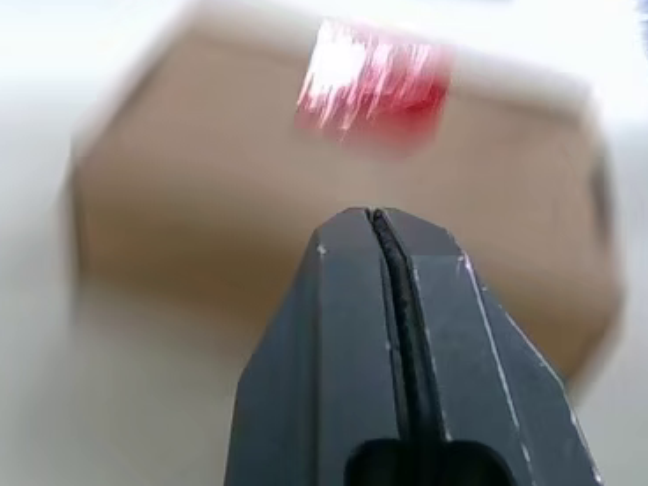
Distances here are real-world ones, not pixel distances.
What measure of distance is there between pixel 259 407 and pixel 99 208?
0.136 m

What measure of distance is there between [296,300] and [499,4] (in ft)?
1.142

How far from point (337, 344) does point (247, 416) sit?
0.033ft

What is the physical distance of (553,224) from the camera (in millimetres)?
187

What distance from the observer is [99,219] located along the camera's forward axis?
188 mm

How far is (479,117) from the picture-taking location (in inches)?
8.04

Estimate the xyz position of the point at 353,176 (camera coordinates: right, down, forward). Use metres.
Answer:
(0.007, -0.017, 0.178)

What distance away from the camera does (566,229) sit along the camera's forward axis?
188 mm

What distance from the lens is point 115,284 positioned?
20.1 cm

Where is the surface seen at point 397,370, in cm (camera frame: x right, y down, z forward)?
(0.7, 1.1, 6.4)

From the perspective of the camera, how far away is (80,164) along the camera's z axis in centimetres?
18.2

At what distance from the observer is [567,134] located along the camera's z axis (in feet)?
0.690

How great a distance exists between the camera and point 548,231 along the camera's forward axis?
0.610 ft

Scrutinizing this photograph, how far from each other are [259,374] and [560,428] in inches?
1.07

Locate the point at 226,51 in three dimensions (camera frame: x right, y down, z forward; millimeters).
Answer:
(-30, -58, 206)

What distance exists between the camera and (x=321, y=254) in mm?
75

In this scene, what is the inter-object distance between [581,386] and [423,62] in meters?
0.108
